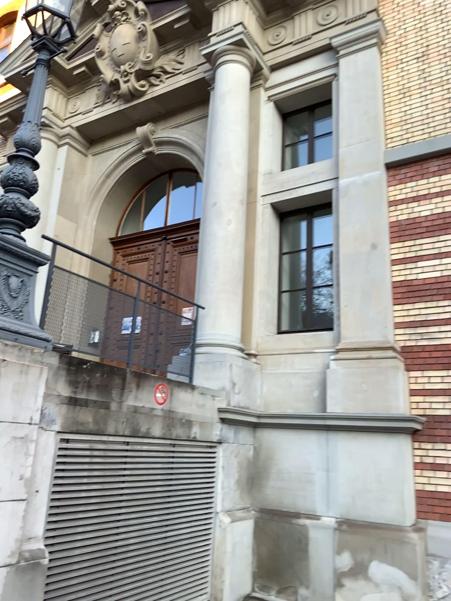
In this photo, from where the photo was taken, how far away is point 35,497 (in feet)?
10.8

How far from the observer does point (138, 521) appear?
4.16 metres

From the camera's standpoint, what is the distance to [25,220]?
3.81 metres

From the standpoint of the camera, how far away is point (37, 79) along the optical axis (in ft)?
13.7

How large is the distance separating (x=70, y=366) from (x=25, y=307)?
1.76ft

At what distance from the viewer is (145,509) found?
425 cm

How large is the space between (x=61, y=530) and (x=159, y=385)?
1437 millimetres

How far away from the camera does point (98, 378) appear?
3908 millimetres

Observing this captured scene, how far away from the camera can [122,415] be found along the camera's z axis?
13.6ft

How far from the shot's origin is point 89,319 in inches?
180

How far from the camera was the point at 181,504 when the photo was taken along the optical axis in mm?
4672

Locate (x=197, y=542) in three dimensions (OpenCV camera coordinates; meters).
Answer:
(-0.26, 2.41, 4.83)

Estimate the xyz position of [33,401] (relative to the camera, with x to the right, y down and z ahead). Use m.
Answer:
(-1.27, 0.71, 3.30)

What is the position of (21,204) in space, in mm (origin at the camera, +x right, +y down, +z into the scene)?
(-1556, -687, 3809)
